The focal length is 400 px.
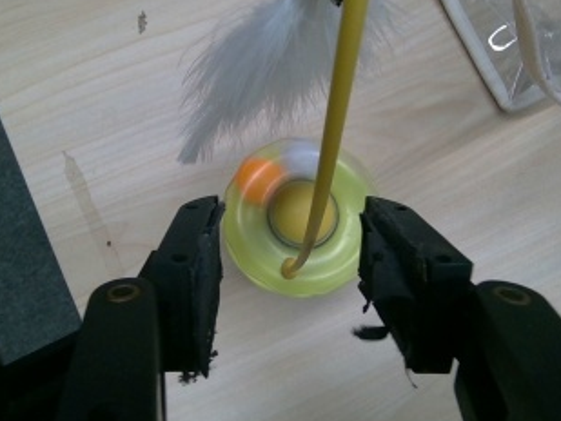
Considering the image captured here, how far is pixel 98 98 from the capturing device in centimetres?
25.9

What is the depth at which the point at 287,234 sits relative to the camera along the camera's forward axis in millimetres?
206

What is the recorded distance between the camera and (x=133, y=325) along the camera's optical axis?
0.204 ft

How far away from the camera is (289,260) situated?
0.204 meters

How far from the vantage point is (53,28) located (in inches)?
10.22

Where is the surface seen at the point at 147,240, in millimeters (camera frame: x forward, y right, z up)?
(255, -87, -20)

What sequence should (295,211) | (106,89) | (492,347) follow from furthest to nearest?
(106,89) > (295,211) > (492,347)

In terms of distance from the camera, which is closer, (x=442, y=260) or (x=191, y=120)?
(x=442, y=260)

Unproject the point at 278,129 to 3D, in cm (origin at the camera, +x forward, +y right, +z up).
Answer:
(27.0, -0.2, 5.5)

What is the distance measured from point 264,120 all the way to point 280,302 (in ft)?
0.402

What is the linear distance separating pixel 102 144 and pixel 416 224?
0.748 feet

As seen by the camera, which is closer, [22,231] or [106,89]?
[106,89]

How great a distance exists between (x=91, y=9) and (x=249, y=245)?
0.202m

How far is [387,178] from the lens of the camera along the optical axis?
0.274 meters

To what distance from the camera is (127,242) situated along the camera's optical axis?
25.4 centimetres

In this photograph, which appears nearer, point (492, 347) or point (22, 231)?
point (492, 347)

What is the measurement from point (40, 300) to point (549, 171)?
0.953 m

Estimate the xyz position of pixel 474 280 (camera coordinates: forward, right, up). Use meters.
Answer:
(0.275, 0.132, -0.048)

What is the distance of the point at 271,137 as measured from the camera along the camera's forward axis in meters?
0.269

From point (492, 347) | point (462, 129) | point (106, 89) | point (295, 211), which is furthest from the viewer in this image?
point (462, 129)

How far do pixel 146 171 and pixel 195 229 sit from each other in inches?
7.29

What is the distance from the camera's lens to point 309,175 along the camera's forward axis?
211 millimetres

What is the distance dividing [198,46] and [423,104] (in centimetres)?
16.2
